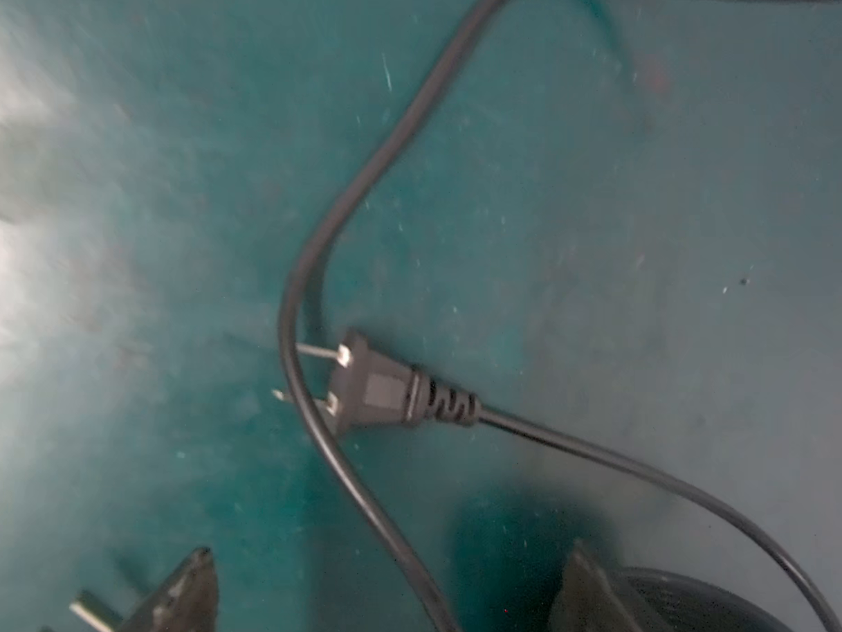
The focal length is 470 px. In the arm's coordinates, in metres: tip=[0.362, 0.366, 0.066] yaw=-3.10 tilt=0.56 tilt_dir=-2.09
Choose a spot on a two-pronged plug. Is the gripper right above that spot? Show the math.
Two-pronged plug: pixel (379, 390)
Where the gripper would land: (334, 487)
Error right in the image ≈ 0.012 m
Error up in the image ≈ 0.029 m
Image right, in the arm's axes = (cos(yaw), sin(yaw)) = (cos(-3.10), sin(-3.10)) = (-0.999, -0.042)
Image up, in the arm's axes = (-sin(yaw), cos(yaw)) = (0.042, -0.999)
Move = error right × image right + error up × image up = 0.012 × (-0.999, -0.042) + 0.029 × (0.042, -0.999) = (-0.011, -0.029) m
Target = tip + move = (0.362, 0.366) + (-0.011, -0.029) = (0.351, 0.337) m
Distance to move = √((-0.011)² + (-0.029)²) = 0.031 m
Lined up (within 0.02 m)? 0.031 ≥ 0.02, so no
